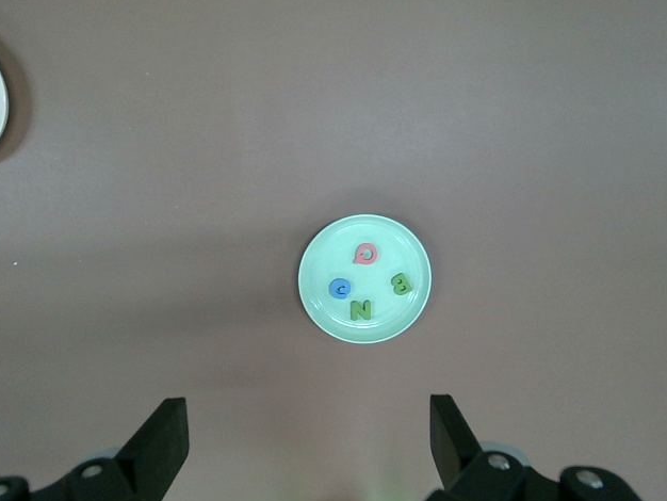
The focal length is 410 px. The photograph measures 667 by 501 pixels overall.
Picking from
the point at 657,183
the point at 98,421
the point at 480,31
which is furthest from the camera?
the point at 98,421

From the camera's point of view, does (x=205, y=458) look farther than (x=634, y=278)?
Yes

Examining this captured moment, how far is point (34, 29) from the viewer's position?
0.57m

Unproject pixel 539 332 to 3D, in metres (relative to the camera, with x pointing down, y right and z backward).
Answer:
(0.130, 0.329, -0.651)

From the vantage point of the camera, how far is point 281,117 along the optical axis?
59.5 centimetres

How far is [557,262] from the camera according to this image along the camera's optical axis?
632 millimetres

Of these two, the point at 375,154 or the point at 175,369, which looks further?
the point at 175,369

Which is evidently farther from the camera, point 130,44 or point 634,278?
point 634,278

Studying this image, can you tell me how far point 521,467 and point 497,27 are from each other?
2.051 ft

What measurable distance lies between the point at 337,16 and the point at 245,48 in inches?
5.32

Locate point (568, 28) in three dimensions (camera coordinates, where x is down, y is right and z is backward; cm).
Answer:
(-31.2, 33.0, -57.4)

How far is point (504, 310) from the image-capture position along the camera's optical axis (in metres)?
0.64

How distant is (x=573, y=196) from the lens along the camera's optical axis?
0.61m

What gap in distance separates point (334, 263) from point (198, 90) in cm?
31.8

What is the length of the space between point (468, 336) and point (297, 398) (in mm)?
292

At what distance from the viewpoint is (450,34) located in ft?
1.89

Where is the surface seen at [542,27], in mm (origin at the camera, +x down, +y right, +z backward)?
(-314, 294, -573)

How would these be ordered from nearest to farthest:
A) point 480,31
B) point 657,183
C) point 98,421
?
point 480,31
point 657,183
point 98,421

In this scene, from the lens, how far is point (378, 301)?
2.096 ft

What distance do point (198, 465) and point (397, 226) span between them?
518 mm

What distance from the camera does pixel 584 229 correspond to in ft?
2.04

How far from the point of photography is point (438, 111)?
1.946ft

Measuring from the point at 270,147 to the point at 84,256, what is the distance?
330 millimetres
